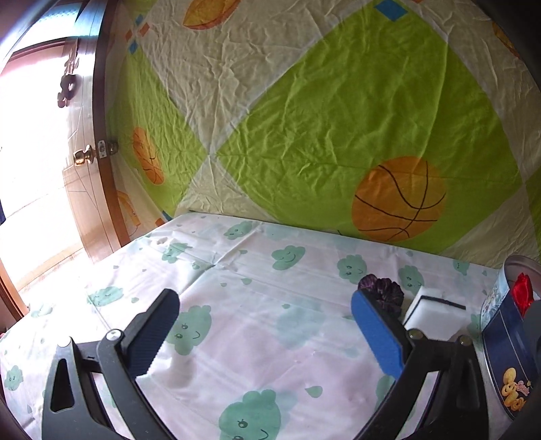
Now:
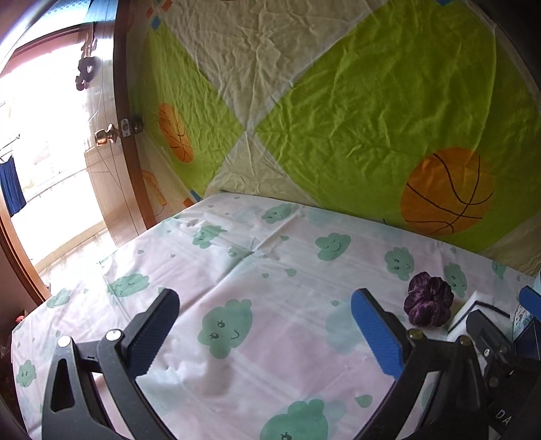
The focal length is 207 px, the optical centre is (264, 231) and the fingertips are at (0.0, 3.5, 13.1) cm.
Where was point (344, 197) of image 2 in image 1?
[298, 212]
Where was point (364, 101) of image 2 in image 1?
[311, 122]
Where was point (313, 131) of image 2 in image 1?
[266, 153]
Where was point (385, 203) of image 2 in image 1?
[337, 215]
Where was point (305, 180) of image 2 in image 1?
[262, 198]
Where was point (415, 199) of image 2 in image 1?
[365, 209]
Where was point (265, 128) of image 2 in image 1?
[225, 152]
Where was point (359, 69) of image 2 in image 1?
[308, 94]
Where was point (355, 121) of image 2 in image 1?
[304, 141]
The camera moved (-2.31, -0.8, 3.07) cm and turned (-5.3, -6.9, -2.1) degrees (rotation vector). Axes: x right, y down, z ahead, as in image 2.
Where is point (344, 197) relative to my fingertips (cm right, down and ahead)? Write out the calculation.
Same point in image 1: (298, 212)
Lens distortion: too large to triangulate
Estimated depth ≈ 29.8 cm
Right of the camera ≈ 12.2 cm
Down from the camera ≈ -5.2 cm
From the fingertips = (right, down, depth) - fingertips = (12.2, -5.2, 29.8) - (0.0, 3.5, 13.1) = (12.2, -8.7, 16.7) cm
Between the fingers? no
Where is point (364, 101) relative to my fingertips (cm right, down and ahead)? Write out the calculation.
Same point in image 1: (311, 122)
Lens distortion: too large to triangulate
Estimated depth ≈ 19.3 cm
Right of the camera ≈ 12.1 cm
Down from the camera ≈ -15.8 cm
From the fingertips = (right, down, depth) - fingertips = (12.1, -15.8, 19.3) - (0.0, 3.5, 13.1) = (12.1, -19.3, 6.2) cm
Between the fingers? no
